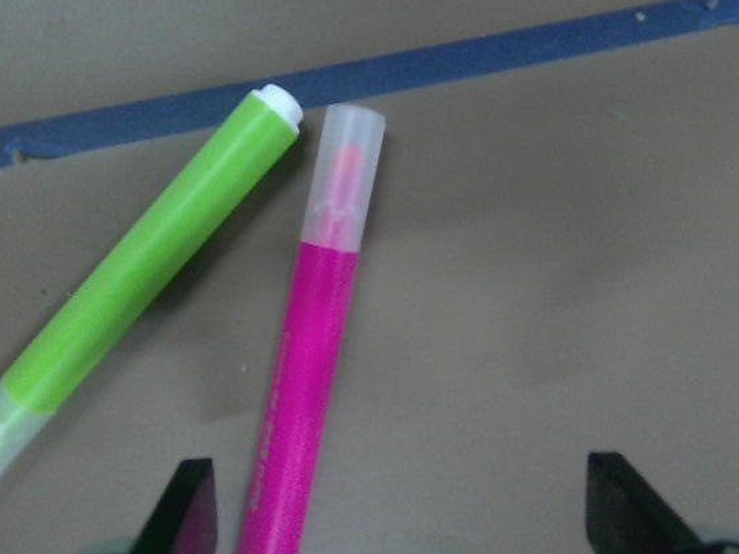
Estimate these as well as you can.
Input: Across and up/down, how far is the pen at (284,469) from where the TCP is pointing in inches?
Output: left by 1.1; up by 0.0
